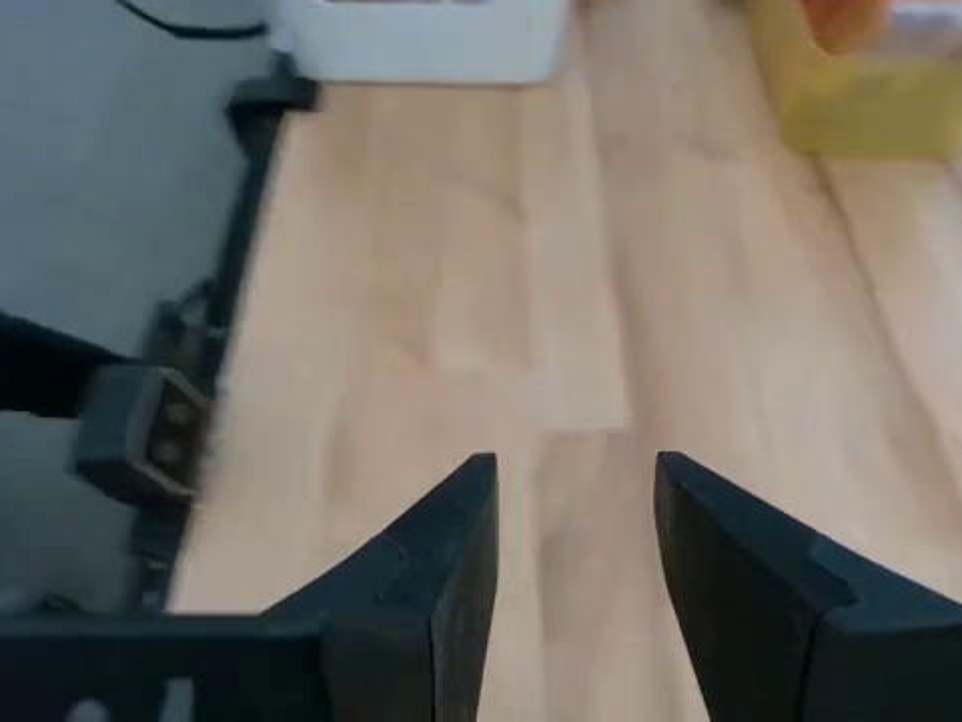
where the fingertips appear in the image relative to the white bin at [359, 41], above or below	below
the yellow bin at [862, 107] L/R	right
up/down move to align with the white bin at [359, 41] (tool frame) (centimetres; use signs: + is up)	10.5
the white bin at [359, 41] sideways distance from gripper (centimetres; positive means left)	11.8
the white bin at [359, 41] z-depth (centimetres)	42.4
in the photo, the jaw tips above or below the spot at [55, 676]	above
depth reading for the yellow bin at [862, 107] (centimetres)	35.9
